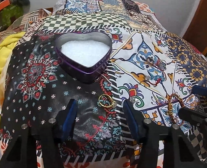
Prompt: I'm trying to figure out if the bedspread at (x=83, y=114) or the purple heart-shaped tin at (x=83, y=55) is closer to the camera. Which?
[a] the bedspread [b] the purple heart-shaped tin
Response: [a]

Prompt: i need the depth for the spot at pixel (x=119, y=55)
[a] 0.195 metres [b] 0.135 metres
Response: [a]

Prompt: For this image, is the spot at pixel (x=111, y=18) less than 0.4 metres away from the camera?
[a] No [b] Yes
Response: [b]

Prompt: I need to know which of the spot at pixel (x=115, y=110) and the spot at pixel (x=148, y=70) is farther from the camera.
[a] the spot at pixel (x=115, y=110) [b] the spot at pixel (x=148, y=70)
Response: [b]

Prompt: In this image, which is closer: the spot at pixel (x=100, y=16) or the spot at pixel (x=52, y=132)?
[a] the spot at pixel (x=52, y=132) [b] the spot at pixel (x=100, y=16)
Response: [a]

